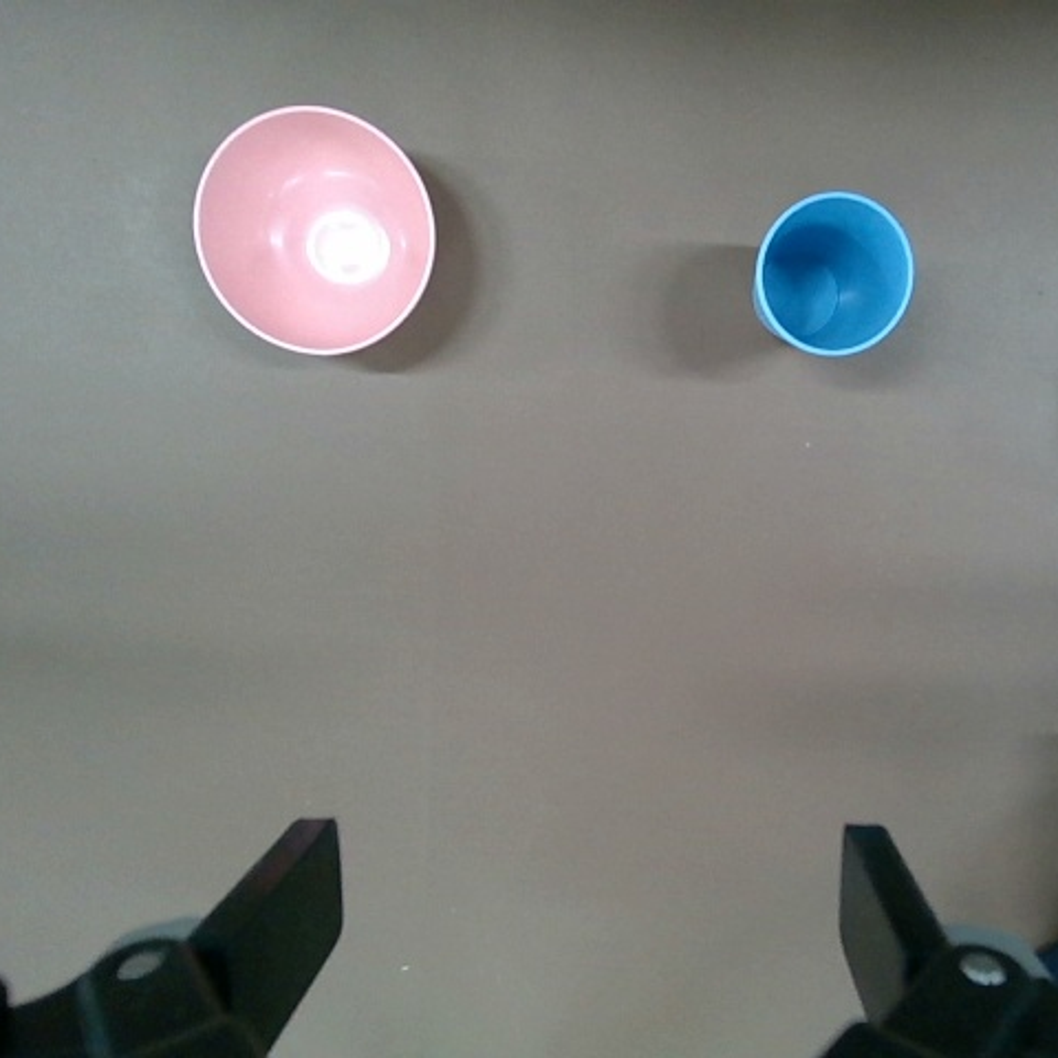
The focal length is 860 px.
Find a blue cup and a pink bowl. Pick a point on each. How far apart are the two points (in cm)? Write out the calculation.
Blue cup: pixel (834, 281), depth: about 54.2 cm
Pink bowl: pixel (314, 219), depth: about 51.7 cm
Gap across the image: about 32.4 cm
Depth gap = 54.2 - 51.7 = 2.5 cm
Total distance = sqrt(gap across the image^2 + depth gap^2) = sqrt(32.4^2 + 2.5^2) = 32.5 cm
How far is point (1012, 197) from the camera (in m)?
0.548
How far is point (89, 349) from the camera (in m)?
0.540
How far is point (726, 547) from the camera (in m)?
0.580
